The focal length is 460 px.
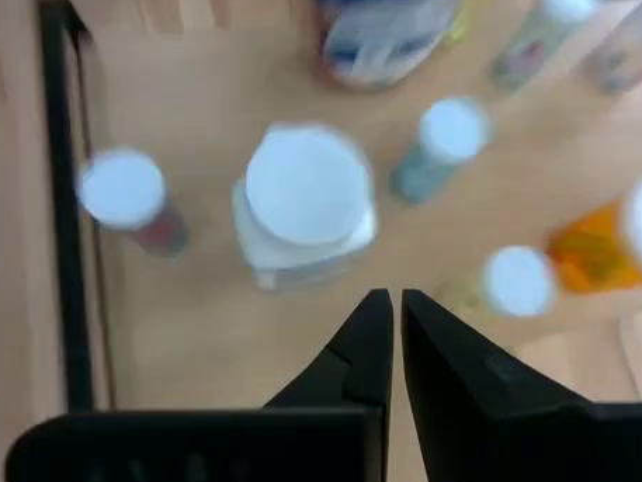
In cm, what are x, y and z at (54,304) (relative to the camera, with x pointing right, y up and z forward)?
(-19.1, -4.5, 34.3)

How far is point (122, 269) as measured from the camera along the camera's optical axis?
211 millimetres

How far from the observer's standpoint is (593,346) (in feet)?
1.199

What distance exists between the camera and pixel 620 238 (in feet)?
0.573

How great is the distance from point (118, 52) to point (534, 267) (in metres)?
0.222

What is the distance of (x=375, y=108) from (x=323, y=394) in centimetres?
20.6

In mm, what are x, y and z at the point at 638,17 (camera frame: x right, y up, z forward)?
(167, 117, 222)

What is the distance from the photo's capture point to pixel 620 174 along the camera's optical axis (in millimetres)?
246

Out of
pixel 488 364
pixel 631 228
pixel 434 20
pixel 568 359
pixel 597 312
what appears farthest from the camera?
pixel 568 359

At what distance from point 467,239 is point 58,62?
20.1cm

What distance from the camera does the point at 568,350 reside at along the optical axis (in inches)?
14.31

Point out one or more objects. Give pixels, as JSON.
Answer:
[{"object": "wide white-capped clear bottle", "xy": [304, 197]}]

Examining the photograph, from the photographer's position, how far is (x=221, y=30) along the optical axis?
245mm

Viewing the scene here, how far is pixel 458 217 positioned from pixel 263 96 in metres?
0.119

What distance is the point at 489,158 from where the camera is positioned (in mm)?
242

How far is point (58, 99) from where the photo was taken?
0.194 metres

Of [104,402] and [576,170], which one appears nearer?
[104,402]

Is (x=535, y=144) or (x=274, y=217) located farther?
(x=535, y=144)
